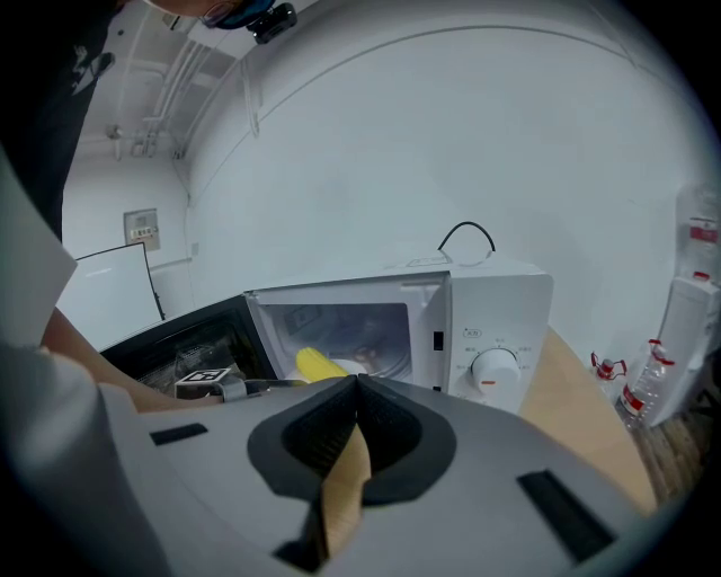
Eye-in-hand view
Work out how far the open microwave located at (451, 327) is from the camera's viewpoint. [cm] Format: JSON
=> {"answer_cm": 12.3}
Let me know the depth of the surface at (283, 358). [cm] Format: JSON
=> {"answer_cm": 31.4}
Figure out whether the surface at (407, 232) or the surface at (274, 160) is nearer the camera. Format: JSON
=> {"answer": "surface at (407, 232)"}
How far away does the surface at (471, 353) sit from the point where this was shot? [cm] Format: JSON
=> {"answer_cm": 11.5}
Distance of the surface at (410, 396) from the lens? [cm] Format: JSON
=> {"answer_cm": 7.6}
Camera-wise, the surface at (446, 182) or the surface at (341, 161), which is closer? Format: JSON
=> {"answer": "surface at (446, 182)"}
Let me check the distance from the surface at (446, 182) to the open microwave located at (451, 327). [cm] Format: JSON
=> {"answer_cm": 63.1}
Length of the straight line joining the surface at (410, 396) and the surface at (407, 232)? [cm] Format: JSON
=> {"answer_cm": 63.7}
